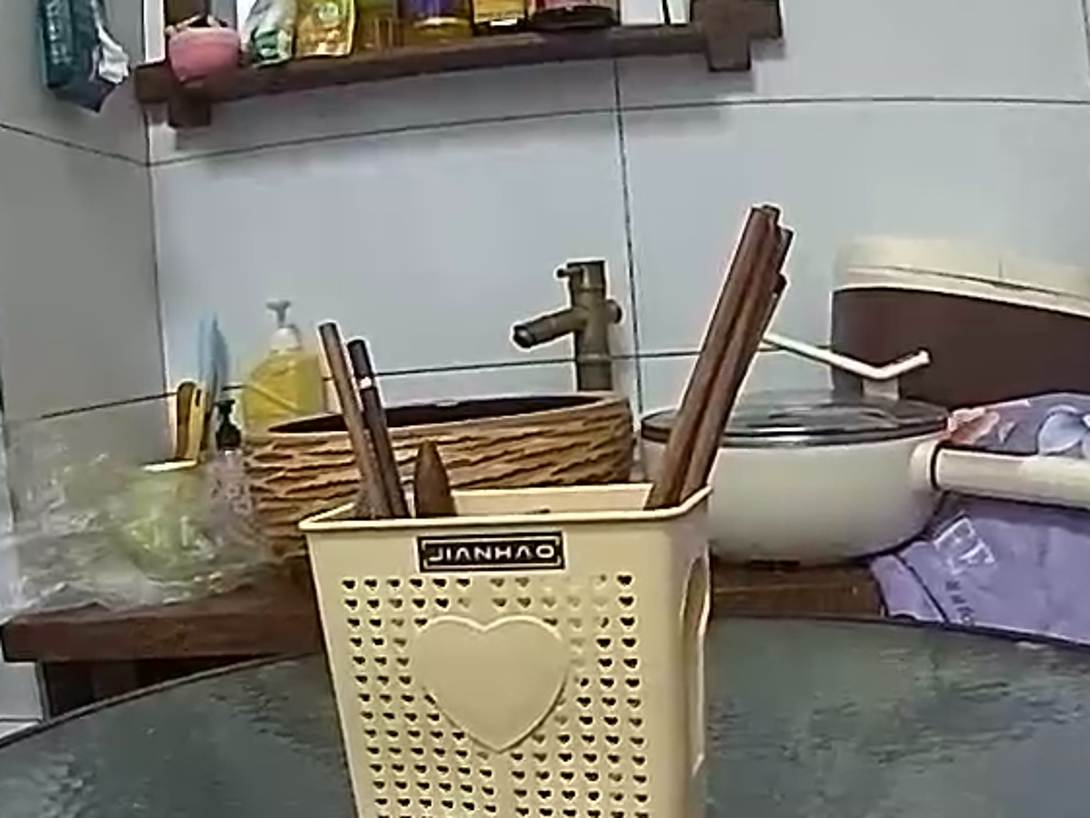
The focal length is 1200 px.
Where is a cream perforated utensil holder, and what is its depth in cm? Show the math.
Position in the image: (513, 651)
Opposite edges: (340, 719), (702, 704)
Apparent size = sqrt((702 - 340)^2 + (719 - 704)^2) = 362 px
Actual size ≈ 13.5 cm
Distance from the camera = focal length * actual size / apparent size = 1200 * 13.5 / 362 = 44.8 cm
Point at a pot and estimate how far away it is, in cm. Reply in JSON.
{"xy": [826, 477], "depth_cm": 95.7}
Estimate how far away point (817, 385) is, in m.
1.380
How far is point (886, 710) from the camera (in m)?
0.655
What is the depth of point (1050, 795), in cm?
50.7
